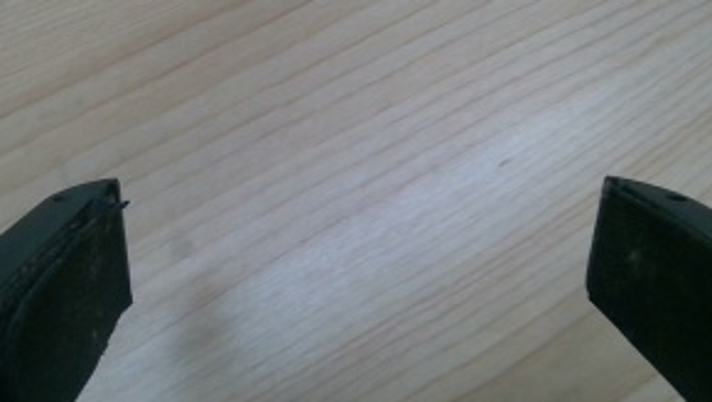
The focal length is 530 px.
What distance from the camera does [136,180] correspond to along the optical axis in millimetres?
134

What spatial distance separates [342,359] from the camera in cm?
12.4

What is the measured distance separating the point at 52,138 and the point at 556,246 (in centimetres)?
13.4

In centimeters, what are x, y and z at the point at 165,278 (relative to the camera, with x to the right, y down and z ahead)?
(-4.7, 1.9, 12.7)

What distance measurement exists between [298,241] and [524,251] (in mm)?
55

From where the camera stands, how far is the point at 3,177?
132mm

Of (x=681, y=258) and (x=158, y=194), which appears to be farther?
(x=158, y=194)

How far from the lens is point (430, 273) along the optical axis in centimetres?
13.2

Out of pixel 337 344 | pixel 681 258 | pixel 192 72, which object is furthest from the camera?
pixel 192 72

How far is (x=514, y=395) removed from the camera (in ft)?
0.408

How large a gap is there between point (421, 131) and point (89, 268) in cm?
9.3

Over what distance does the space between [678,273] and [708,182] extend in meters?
0.079

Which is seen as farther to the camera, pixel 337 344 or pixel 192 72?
pixel 192 72

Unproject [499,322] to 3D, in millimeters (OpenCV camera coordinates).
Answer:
(33, 28, 129)

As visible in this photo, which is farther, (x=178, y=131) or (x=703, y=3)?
(x=703, y=3)

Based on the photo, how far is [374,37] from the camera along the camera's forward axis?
0.504 ft

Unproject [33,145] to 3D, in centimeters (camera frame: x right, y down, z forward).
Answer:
(-8.8, -1.5, 13.5)

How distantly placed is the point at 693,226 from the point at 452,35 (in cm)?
9.5

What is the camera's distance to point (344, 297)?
12.9cm

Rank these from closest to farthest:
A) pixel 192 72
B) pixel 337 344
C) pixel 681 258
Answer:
pixel 681 258 < pixel 337 344 < pixel 192 72

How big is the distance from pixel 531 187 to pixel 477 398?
0.176 feet

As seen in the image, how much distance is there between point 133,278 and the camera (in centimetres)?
12.5

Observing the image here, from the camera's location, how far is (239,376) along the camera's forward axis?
121 mm
